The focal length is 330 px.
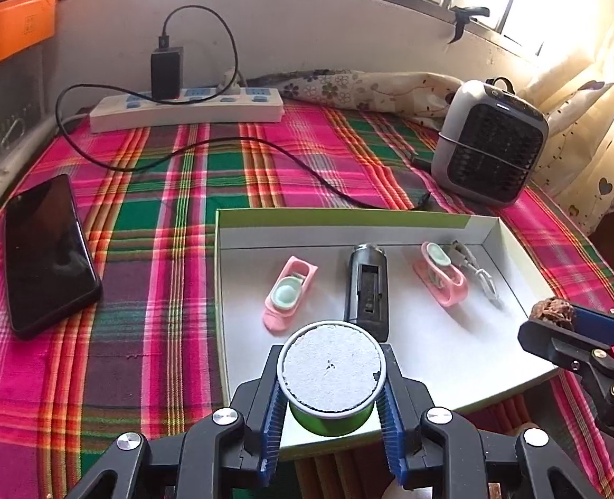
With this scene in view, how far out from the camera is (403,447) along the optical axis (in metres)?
0.066

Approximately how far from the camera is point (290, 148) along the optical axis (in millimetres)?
348

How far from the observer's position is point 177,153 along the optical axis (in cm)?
31.1

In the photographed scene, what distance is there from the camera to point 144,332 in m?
0.170

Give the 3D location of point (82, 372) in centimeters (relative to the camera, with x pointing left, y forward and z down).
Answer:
(13.0, 14.3, 6.6)

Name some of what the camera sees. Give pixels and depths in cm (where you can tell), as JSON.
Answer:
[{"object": "pink clip", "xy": [289, 291], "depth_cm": 17.9}, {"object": "plaid cloth", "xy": [161, 208], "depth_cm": 24.6}, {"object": "small green can", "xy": [329, 376], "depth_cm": 9.3}, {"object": "walnut", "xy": [553, 310], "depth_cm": 13.4}, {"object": "black phone", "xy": [48, 253]}, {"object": "shallow white box", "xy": [515, 251], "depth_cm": 23.9}]

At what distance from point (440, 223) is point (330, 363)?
192 mm

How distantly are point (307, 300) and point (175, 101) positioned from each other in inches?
12.42

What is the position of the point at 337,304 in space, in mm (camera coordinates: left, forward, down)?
(-19, 206, 35)

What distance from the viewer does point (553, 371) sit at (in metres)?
0.153

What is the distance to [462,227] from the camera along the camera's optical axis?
0.843 feet

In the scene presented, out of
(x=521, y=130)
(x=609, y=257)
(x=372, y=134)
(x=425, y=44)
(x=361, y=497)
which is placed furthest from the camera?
(x=609, y=257)

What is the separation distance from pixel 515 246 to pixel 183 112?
0.388 meters

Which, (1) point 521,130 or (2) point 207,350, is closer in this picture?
(2) point 207,350

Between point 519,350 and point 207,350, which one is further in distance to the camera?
point 519,350

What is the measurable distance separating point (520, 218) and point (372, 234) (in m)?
0.245

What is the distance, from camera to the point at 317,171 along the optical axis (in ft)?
1.052

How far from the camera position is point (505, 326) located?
213mm
